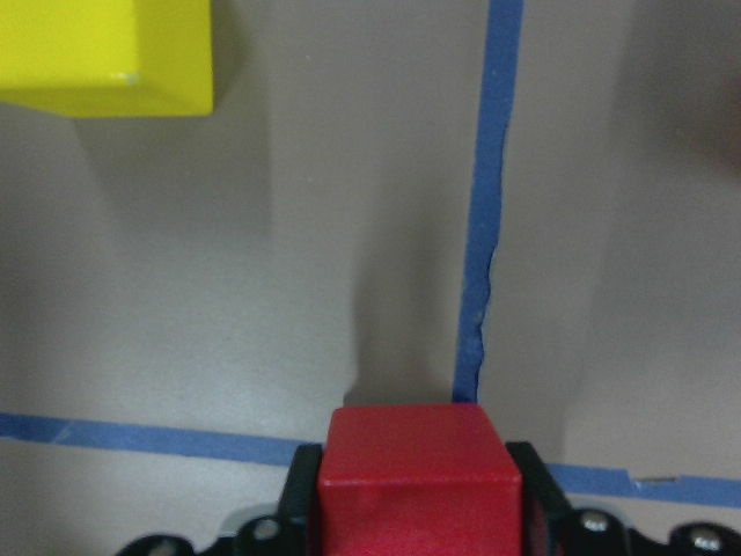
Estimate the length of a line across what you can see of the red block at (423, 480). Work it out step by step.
Real span: about 4.8 cm
Endpoints: (318, 480), (520, 480)
Span in the image = 520 - 318 = 202 px
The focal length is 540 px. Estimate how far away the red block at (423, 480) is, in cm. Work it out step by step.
Depth = focal length * real span / span in the image = 540 * 4.8 / 202 = 12.8 cm
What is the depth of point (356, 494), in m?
0.128
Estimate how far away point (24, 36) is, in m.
0.120
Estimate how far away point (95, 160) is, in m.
0.174
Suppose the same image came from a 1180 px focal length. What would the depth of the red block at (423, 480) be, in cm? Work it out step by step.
Depth = focal length * real span / span in the image = 1180 * 4.8 / 202 = 28.0 cm
